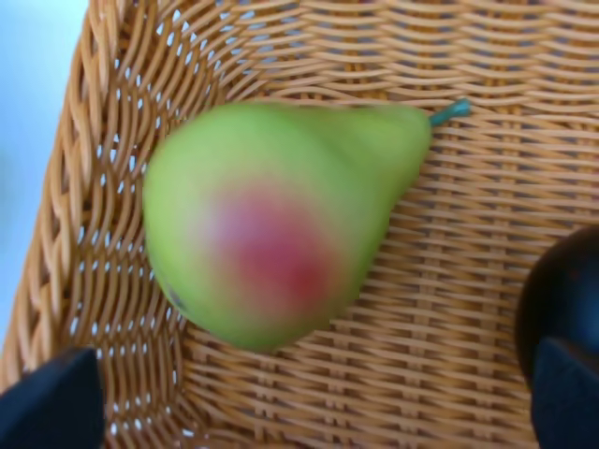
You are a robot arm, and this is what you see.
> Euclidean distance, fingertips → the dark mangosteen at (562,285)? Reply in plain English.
The gap from the gripper tips to the dark mangosteen at (562,285) is around 7.4 cm.
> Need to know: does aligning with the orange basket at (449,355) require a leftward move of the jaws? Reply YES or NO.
NO
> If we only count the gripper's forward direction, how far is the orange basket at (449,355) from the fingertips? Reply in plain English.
Only counting the approach direction, the orange basket at (449,355) is forward of the fingertip plane by 6.5 cm.
